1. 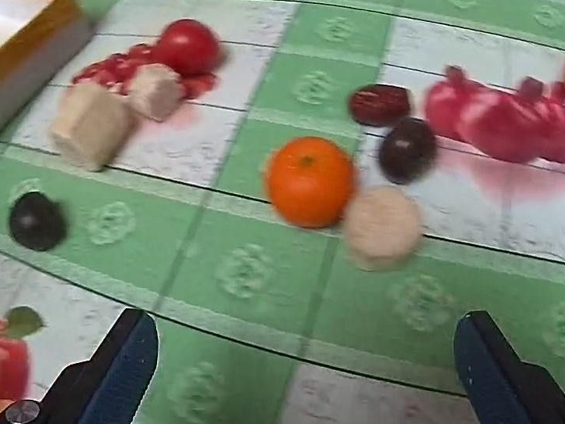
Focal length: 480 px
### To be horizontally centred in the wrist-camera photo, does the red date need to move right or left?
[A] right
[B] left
[B]

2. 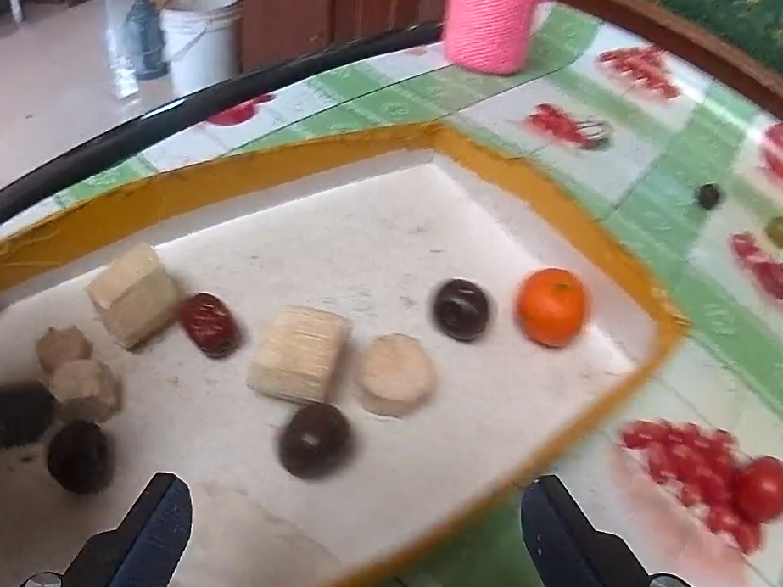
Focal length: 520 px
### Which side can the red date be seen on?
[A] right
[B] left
[B]

